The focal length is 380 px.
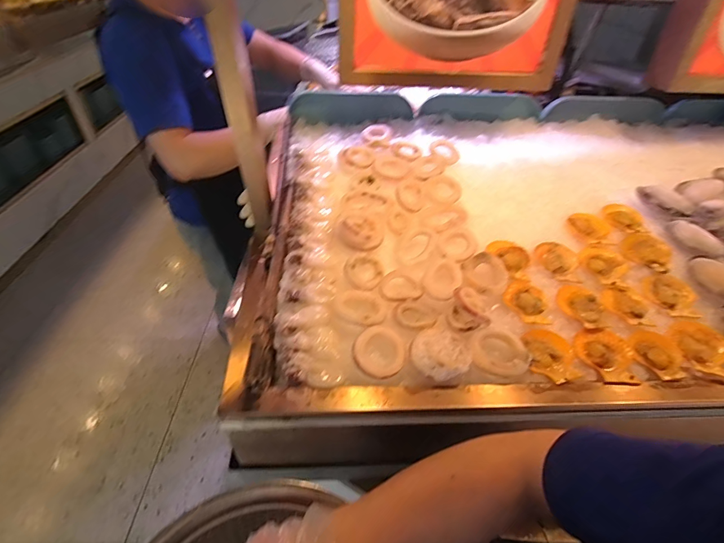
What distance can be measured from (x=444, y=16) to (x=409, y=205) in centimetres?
27.8

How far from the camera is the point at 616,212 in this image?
60.9cm

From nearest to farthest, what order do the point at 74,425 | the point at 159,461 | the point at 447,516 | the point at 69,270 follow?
the point at 447,516 → the point at 159,461 → the point at 74,425 → the point at 69,270

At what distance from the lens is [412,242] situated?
1.838 ft

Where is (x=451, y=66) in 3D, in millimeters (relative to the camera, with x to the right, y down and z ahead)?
(140, -320, 588)

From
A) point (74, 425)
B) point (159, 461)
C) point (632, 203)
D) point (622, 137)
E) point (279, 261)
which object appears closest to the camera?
point (279, 261)

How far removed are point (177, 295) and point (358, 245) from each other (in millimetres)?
1893

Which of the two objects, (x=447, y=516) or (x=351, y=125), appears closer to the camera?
(x=447, y=516)

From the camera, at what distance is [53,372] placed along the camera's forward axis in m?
1.73

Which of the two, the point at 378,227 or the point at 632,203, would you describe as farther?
the point at 632,203

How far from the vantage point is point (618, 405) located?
16.69 inches

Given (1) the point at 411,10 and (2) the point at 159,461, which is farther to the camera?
(2) the point at 159,461

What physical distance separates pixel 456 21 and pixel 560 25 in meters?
0.16

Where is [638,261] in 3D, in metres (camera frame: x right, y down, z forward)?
(0.404, -0.015, 0.549)

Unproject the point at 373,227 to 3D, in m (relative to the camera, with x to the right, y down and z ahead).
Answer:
(0.018, -0.064, 0.554)

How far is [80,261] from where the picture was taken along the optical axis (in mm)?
2049

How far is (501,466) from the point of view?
1.003ft

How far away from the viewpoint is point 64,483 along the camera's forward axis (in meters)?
1.32

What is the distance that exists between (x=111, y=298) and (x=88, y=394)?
22.60 inches

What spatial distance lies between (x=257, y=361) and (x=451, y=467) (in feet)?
0.71

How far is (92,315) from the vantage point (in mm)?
1962

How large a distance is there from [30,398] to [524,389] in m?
2.02

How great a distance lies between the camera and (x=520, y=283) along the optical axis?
1.696 ft
